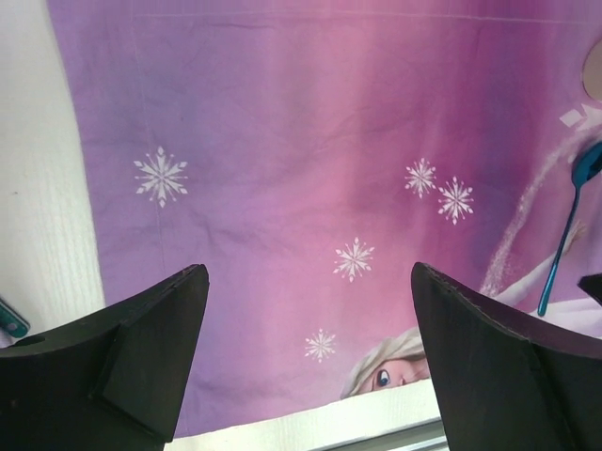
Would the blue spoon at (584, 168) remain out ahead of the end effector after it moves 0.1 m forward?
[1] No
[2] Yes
[2] Yes
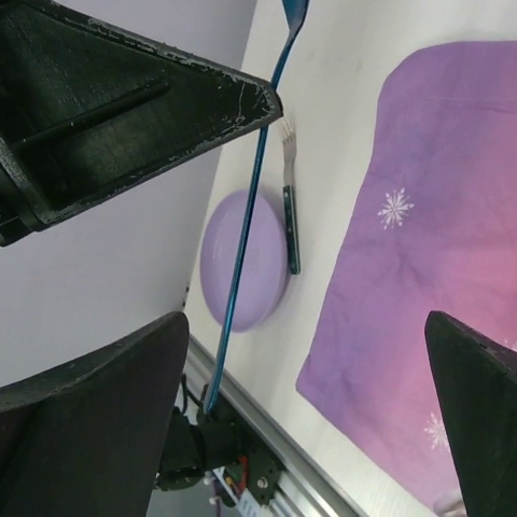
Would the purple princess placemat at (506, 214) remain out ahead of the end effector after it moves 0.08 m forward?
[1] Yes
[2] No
[1] Yes
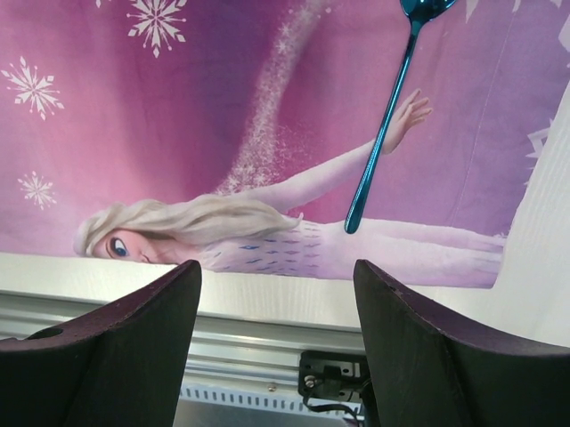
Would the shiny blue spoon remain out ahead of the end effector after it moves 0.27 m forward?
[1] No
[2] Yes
[1] No
